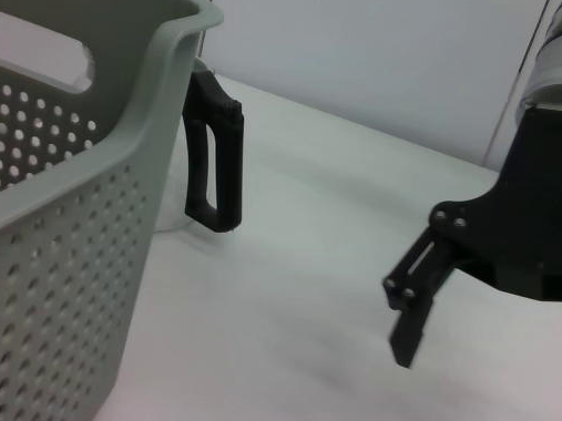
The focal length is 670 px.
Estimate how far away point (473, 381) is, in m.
0.421
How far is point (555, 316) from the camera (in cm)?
52.6
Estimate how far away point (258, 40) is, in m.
0.873
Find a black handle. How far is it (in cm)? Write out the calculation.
Pixel: (210, 108)
Opposite edges: (213, 74), (213, 230)
Apparent size = 230 - 74 = 156 px
Real size: about 10.7 cm
Distance from the camera = focal length * real size / apparent size = 670 * 10.7 / 156 = 46.0 cm
